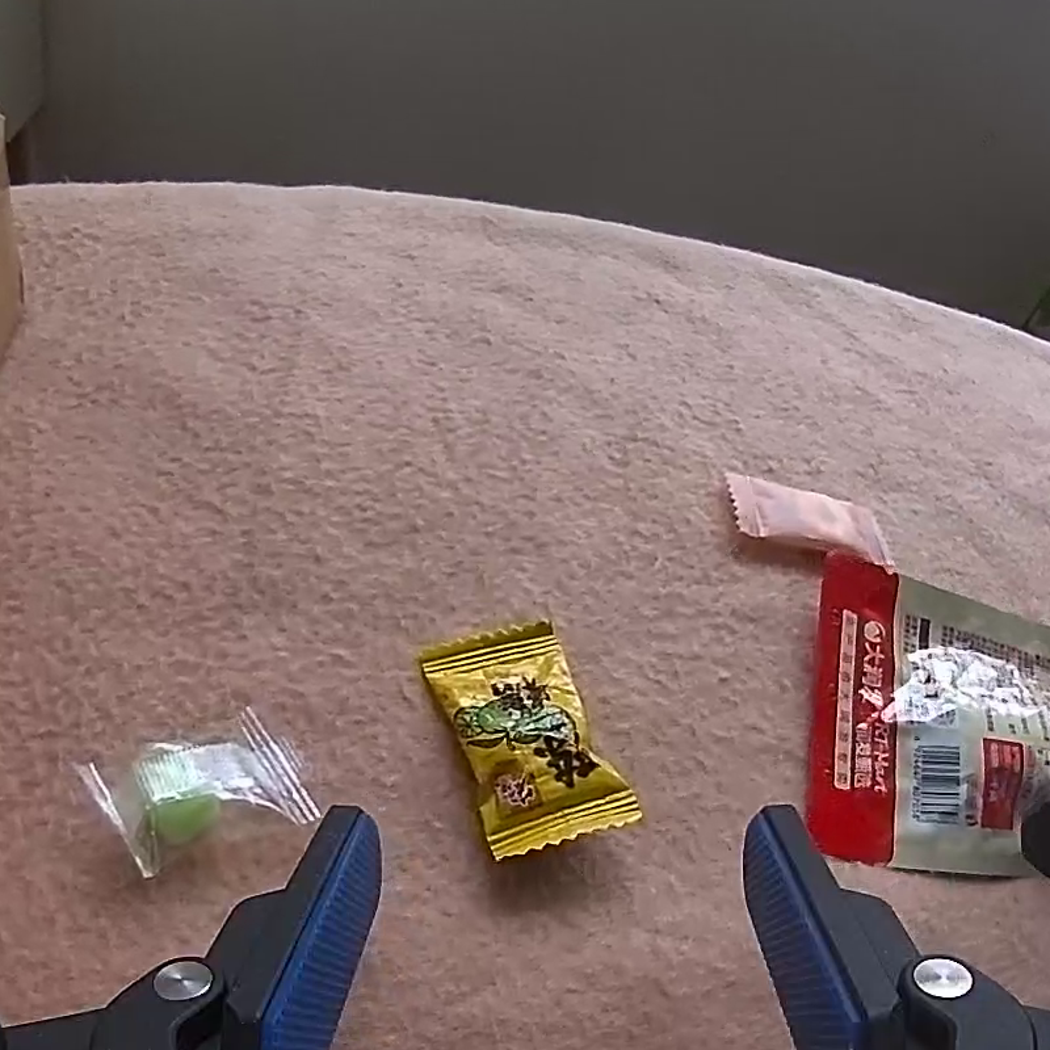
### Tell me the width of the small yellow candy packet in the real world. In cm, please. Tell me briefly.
The small yellow candy packet is roughly 2.3 centimeters across.

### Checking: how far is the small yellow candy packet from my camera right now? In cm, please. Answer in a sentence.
From where the picture was taken, the small yellow candy packet is about 15.5 centimeters away.

